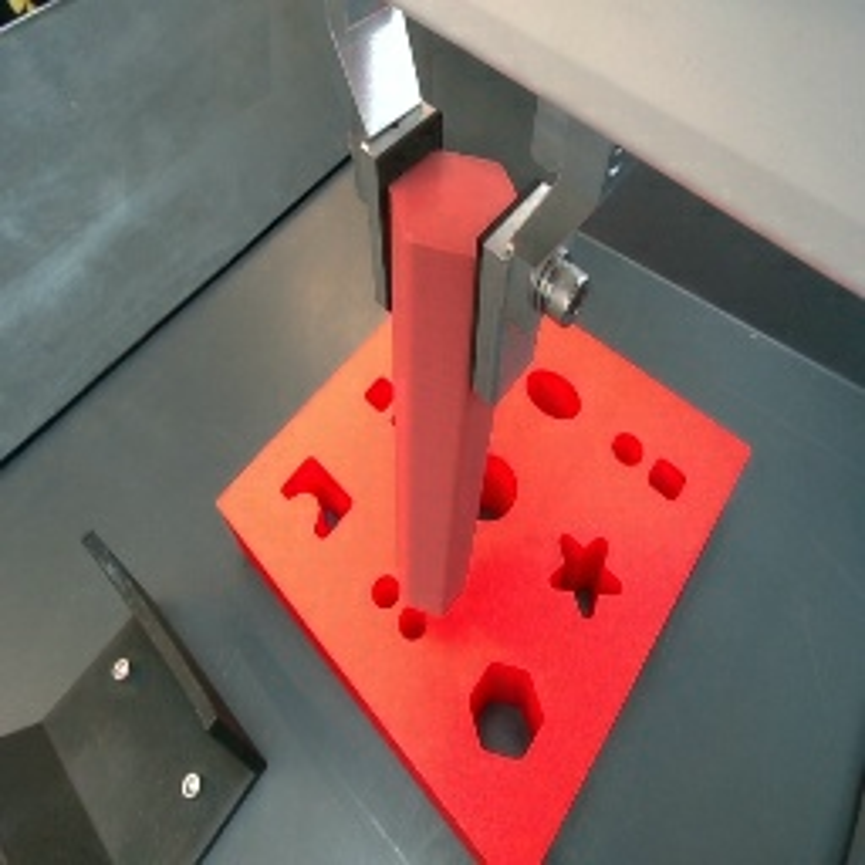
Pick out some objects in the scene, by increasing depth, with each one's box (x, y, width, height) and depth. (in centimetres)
black metal bracket: [0, 534, 264, 331]; 29.5 cm
red board with holes: [220, 324, 527, 538]; 30.4 cm

